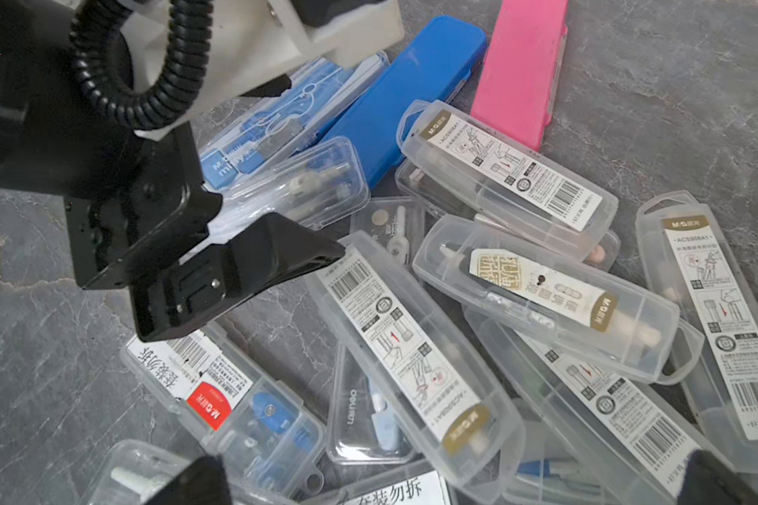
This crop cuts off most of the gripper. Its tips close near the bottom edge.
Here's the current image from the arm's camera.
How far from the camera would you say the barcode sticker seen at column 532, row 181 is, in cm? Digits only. 25.6
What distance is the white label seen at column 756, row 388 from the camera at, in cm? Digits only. 19.5
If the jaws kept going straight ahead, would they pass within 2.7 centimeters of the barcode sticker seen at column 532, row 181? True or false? false
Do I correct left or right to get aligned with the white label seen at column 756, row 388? right
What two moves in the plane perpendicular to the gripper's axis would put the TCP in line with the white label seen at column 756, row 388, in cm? 13.2 right / 5.7 down
